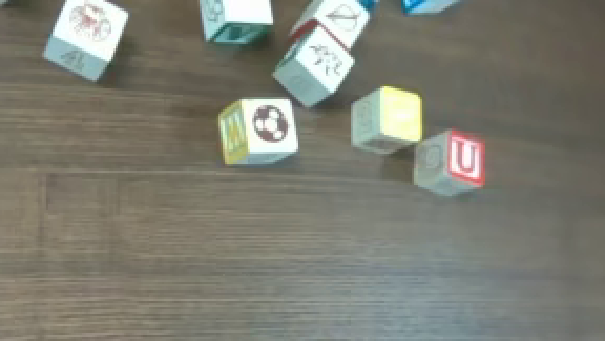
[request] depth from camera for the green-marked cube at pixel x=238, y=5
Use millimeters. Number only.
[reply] 373
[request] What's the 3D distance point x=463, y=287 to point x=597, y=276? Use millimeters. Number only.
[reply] 133
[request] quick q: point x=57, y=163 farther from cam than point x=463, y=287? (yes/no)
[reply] No
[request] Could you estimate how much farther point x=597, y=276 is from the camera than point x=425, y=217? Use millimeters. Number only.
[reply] 75
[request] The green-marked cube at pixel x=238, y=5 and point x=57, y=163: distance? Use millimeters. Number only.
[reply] 129
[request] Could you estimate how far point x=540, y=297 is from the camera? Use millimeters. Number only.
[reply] 486
